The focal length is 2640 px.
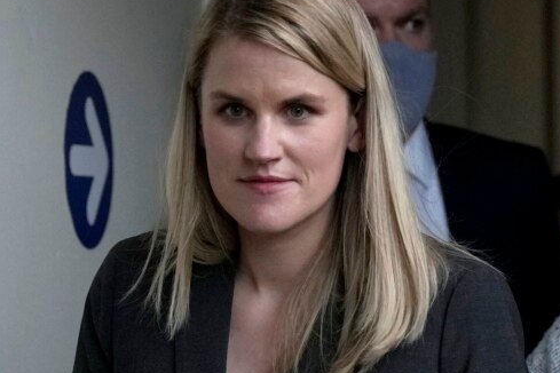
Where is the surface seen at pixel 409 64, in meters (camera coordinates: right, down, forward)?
(0.26, -0.25, 5.40)

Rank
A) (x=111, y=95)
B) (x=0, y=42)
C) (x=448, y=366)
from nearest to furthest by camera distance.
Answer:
(x=448, y=366) → (x=0, y=42) → (x=111, y=95)

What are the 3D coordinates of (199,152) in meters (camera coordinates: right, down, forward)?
(-0.12, -0.05, 4.01)

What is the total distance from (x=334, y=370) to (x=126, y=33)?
2524 mm

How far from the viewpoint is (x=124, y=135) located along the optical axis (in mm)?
5939

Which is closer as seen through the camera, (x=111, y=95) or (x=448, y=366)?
(x=448, y=366)

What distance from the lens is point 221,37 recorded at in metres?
3.70

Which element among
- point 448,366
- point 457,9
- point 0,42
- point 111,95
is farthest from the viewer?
point 457,9

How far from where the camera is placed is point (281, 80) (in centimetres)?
352

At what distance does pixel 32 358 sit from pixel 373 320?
1.55 m

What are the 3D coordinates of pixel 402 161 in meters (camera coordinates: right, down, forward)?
(0.18, -0.04, 3.83)

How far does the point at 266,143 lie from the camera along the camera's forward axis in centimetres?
351

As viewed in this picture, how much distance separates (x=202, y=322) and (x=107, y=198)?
1953mm

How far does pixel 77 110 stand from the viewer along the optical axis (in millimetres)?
5426

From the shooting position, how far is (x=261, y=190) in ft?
11.8

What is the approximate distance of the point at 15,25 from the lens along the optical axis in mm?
4913

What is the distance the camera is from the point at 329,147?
3608 mm

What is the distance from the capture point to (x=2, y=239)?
4.80 metres

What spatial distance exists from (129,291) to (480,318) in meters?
0.62

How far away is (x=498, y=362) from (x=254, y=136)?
44cm

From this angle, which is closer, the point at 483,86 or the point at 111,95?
the point at 111,95

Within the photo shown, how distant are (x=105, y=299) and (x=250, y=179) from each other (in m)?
0.49

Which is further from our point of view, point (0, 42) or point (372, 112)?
point (0, 42)
